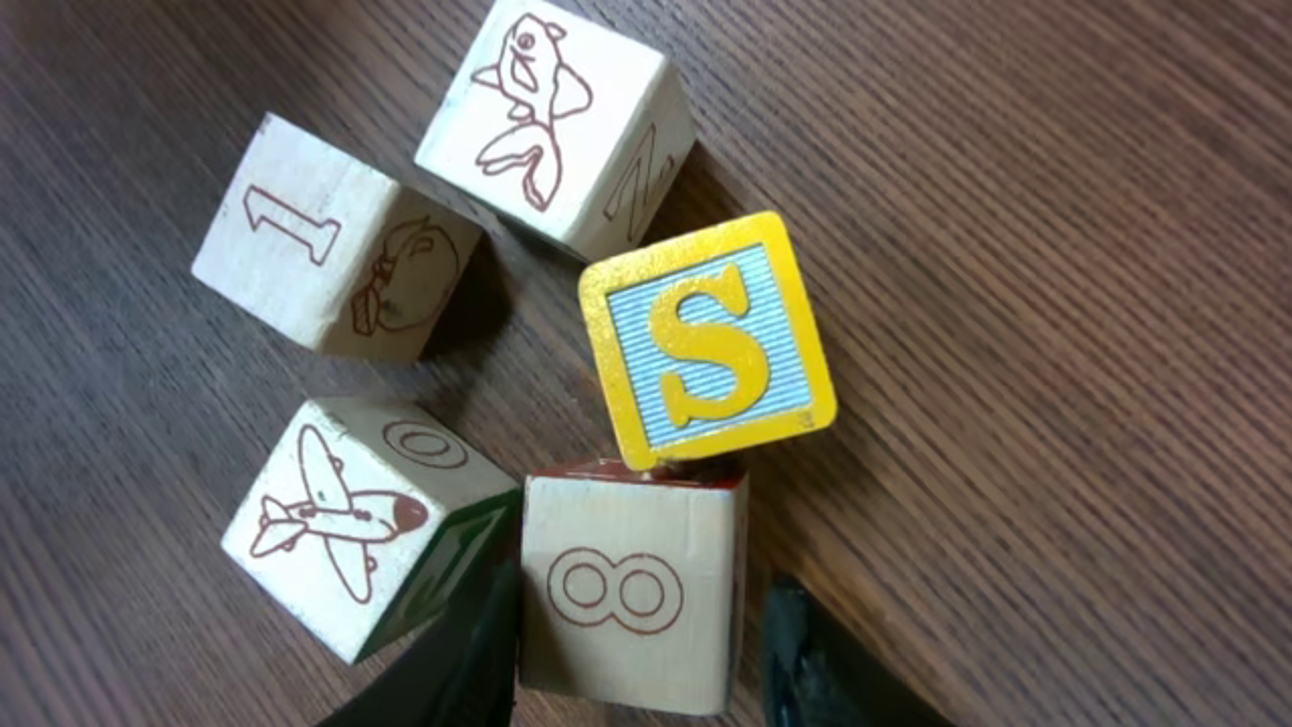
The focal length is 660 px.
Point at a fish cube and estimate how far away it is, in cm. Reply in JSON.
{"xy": [548, 118], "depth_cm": 9.5}
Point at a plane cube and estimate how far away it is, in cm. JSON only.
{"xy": [354, 524], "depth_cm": 9.9}
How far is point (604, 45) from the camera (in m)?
0.09
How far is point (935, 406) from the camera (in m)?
0.11
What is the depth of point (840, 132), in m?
0.12
